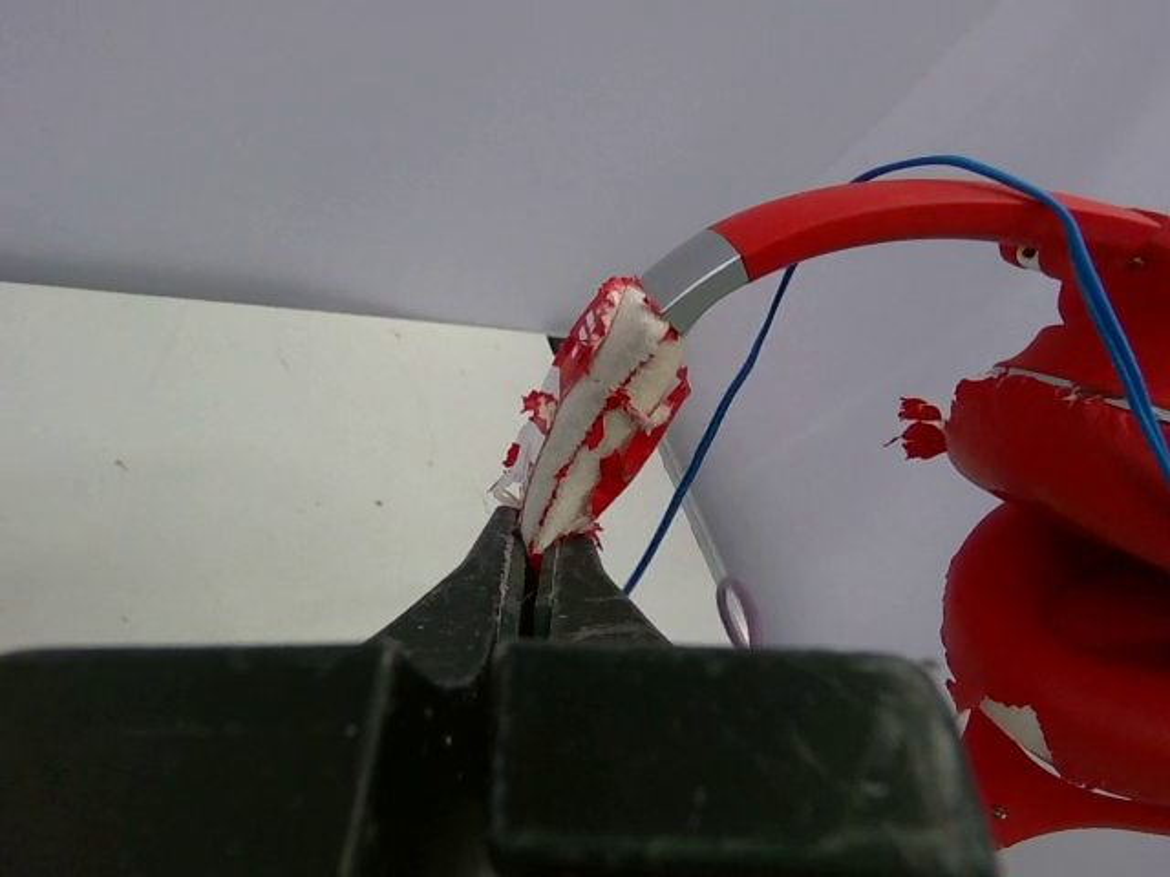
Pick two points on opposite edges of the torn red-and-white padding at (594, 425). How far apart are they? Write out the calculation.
True size ≈ 2.1 cm
Endpoints: (541, 389), (645, 460)
Size in pixels = √((645 - 541)² + (460 - 389)²) = 126 px
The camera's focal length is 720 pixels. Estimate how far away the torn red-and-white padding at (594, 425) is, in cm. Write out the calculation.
Depth = focal length × true size / size in pixels = 720 × 2.1 / 126 = 12.0 cm
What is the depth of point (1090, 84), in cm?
62.0
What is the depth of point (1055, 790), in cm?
16.7
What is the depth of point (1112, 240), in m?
0.118
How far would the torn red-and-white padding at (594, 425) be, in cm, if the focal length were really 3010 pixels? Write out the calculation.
Depth = focal length × true size / size in pixels = 3010 × 2.1 / 126 = 50.2 cm
